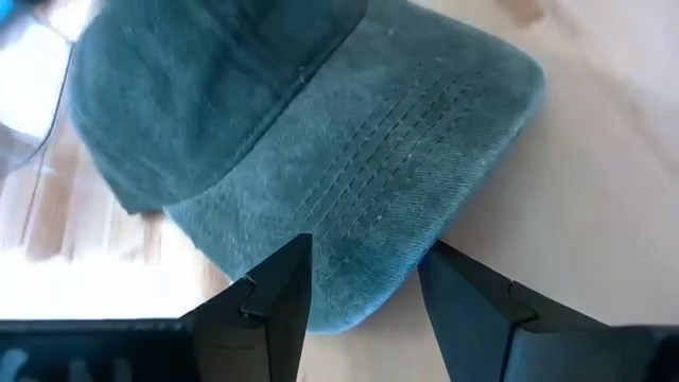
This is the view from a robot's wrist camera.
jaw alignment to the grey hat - left by 38 millimetres; up by 34 millimetres
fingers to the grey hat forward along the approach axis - 66 millimetres
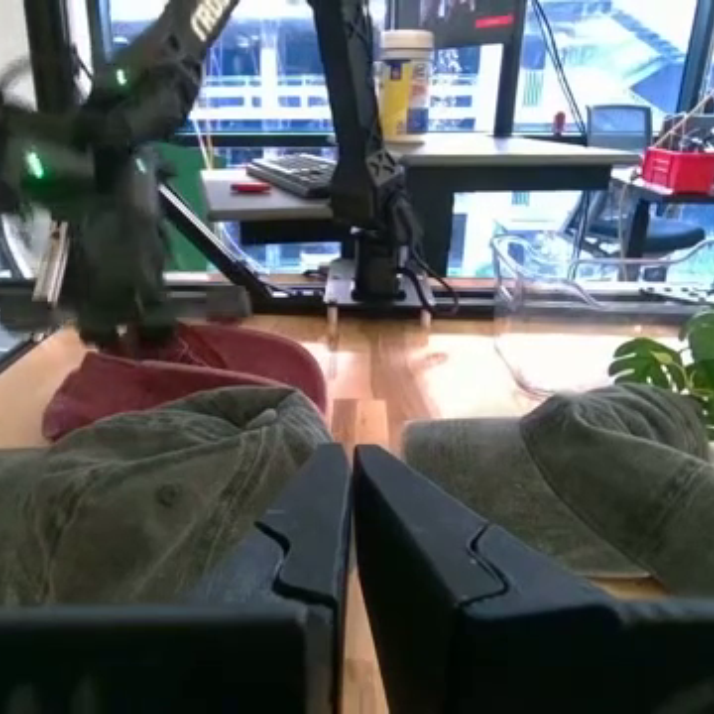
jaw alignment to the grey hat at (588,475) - right by 156 millimetres; down by 133 millimetres
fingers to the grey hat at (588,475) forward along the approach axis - 221 millimetres
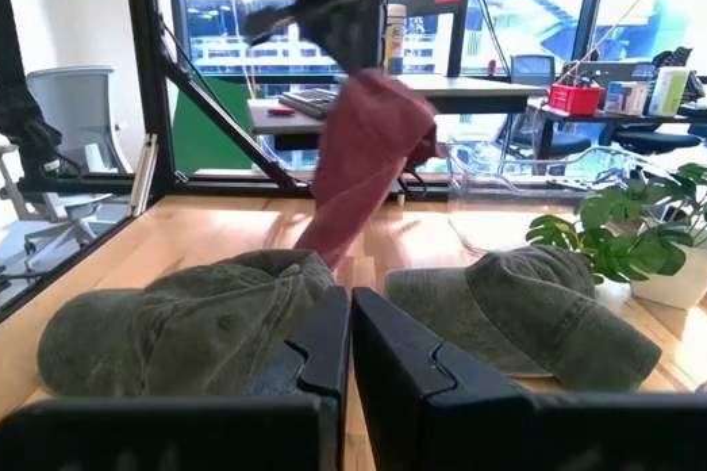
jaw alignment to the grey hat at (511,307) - right by 156 millimetres; down by 133 millimetres
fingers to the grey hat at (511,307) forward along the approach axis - 221 millimetres
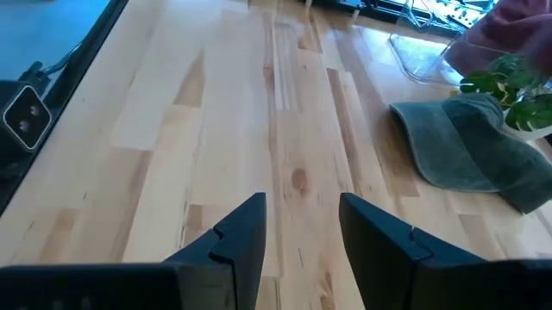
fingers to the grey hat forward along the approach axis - 233 millimetres
